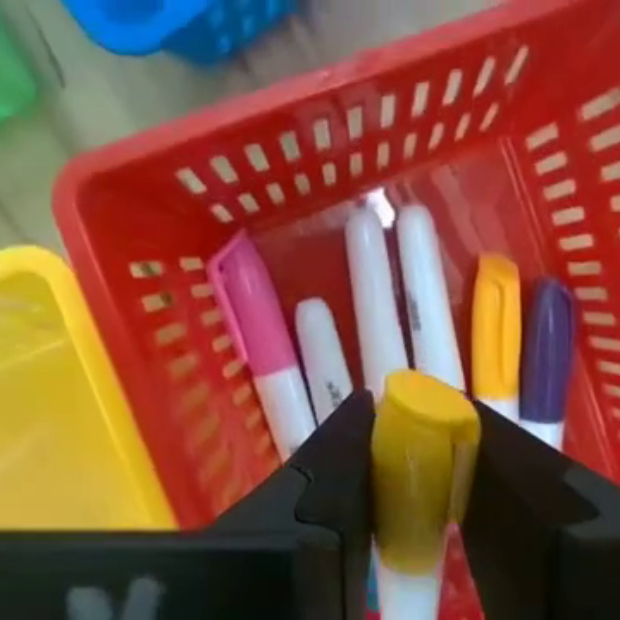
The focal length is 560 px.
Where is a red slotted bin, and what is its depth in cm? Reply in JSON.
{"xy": [515, 121], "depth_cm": 14.4}
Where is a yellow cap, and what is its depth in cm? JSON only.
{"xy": [427, 419], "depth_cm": 7.8}
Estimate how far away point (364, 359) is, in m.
0.148
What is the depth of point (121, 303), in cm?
10.1
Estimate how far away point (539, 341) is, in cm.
14.7
